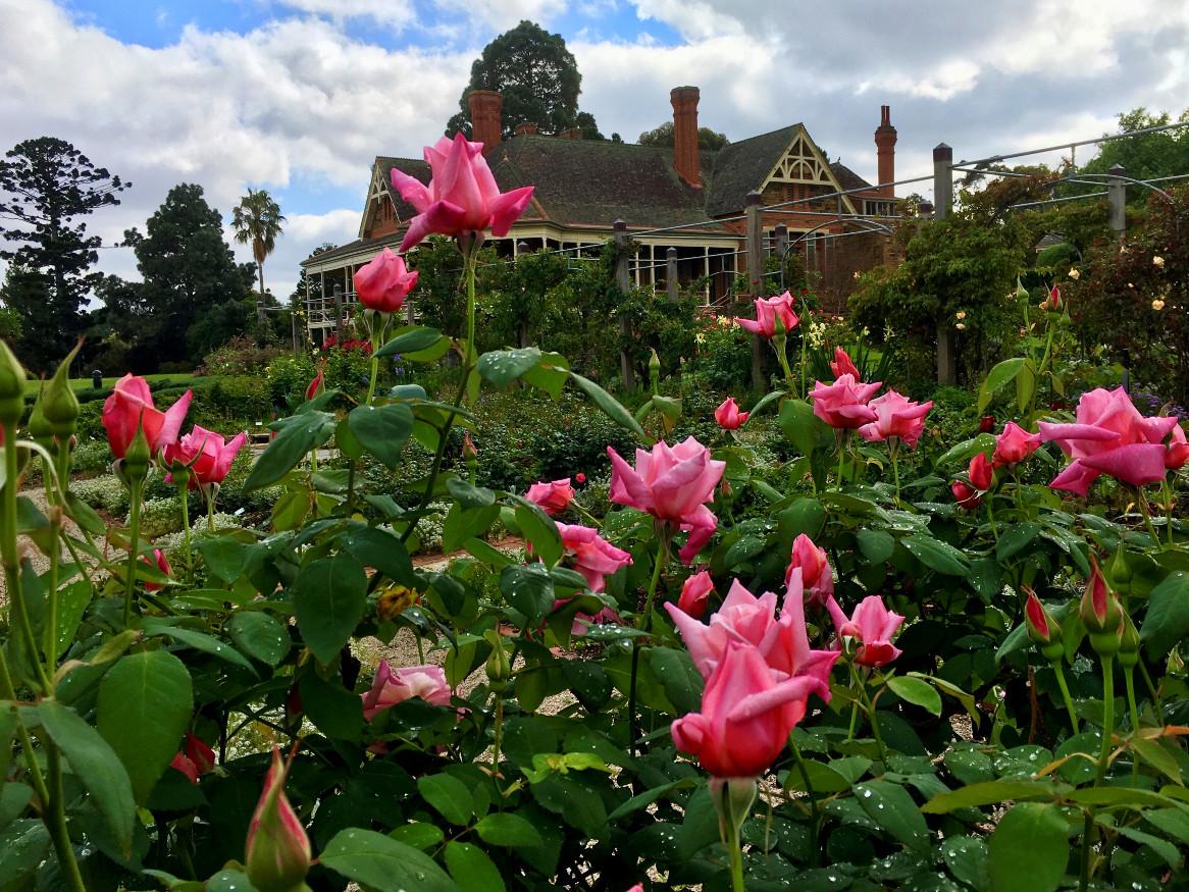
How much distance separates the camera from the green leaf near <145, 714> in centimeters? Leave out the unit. 75.2
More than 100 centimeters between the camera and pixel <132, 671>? No
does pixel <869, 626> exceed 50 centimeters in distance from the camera Yes
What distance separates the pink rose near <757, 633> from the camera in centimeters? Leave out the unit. 75.6
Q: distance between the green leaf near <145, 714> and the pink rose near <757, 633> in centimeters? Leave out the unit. 32.5
